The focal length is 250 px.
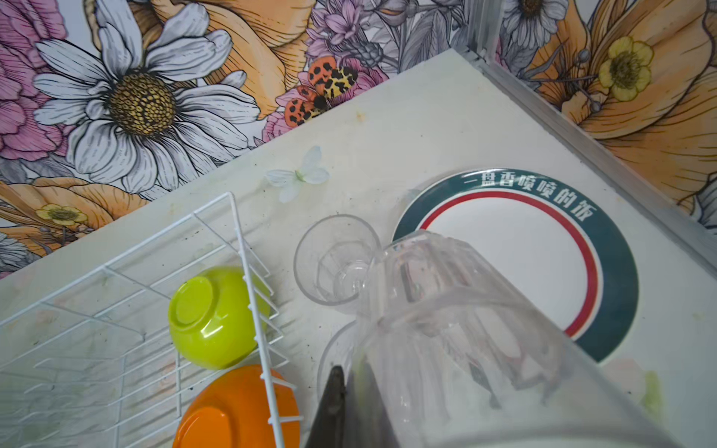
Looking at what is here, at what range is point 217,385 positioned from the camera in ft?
0.75

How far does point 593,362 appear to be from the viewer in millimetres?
188

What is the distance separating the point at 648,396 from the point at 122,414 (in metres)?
0.55

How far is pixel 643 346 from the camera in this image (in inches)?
8.47

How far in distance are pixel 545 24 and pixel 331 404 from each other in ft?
1.72

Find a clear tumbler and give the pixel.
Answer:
(465, 330)

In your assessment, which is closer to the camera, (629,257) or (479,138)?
(629,257)

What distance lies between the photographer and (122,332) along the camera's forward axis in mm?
371

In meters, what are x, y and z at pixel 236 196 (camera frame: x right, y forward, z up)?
(-0.198, 0.431, 0.065)

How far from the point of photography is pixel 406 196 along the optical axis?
34.1 centimetres

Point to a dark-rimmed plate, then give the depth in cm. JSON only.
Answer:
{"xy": [616, 279], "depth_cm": 20.3}

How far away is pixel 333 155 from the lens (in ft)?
1.35

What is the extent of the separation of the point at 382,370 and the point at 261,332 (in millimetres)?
108

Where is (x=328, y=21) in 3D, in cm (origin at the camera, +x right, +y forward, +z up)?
(-3.5, 38.3, 30.9)

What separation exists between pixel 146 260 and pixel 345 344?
374 mm

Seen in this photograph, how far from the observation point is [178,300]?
10.30 inches

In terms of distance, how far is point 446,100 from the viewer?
398mm

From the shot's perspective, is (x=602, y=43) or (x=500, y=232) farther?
(x=602, y=43)

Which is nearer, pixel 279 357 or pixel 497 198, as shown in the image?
pixel 497 198
